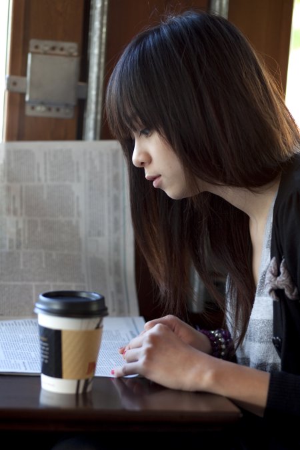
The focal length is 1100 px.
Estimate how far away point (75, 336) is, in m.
1.339
